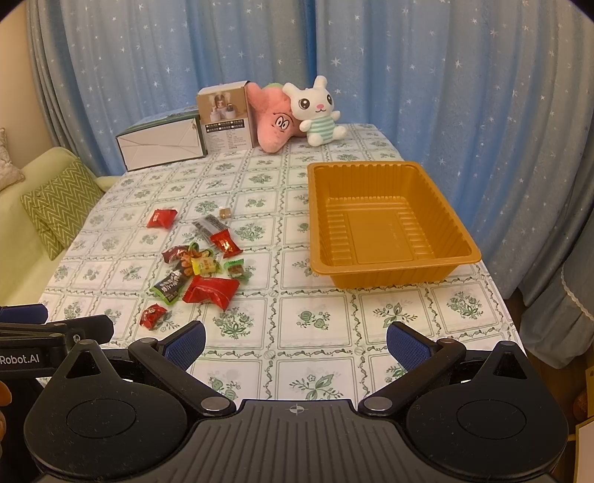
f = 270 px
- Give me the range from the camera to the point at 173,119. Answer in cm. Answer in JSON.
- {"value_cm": 64.6}
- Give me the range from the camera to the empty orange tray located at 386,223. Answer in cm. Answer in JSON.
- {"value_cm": 44.9}
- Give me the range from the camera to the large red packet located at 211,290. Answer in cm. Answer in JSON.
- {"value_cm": 33.7}
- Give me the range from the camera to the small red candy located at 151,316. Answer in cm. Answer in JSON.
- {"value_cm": 33.1}
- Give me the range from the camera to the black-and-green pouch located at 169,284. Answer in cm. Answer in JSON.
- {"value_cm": 36.7}
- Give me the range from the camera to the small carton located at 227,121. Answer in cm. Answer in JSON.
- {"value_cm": 66.6}
